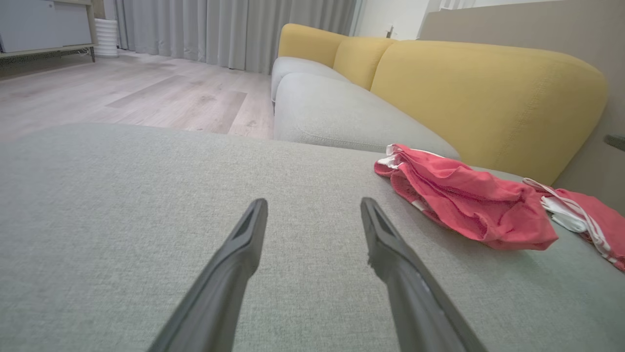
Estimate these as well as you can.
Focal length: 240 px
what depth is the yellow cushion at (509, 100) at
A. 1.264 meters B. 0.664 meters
B
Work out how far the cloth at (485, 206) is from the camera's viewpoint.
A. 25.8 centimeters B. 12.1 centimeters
A
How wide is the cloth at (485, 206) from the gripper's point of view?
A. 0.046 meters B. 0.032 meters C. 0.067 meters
C
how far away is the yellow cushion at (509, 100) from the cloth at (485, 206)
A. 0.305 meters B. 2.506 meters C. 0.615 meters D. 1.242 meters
C
